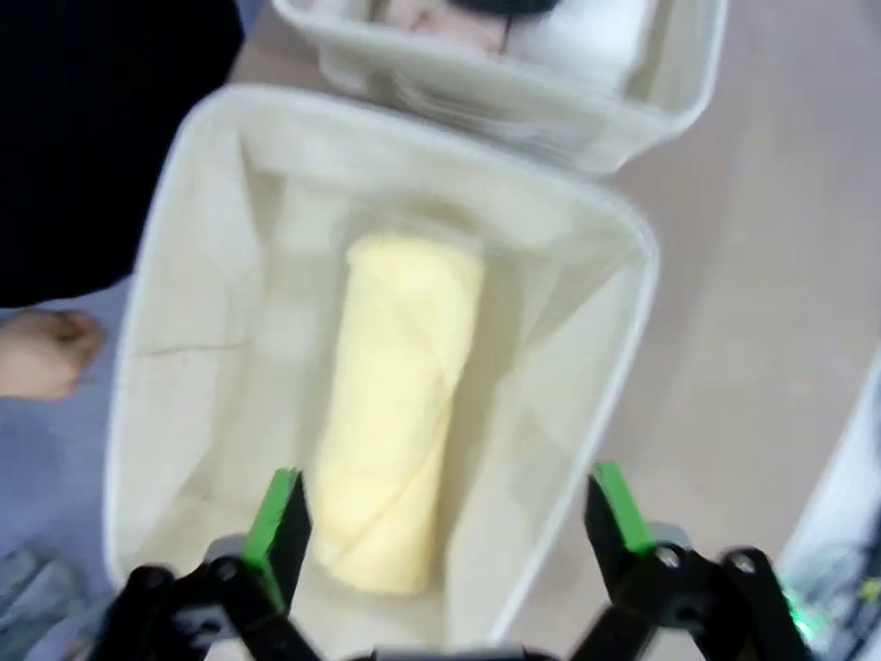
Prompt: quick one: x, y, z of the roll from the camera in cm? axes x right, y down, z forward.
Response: (-2.6, 4.1, 27.1)

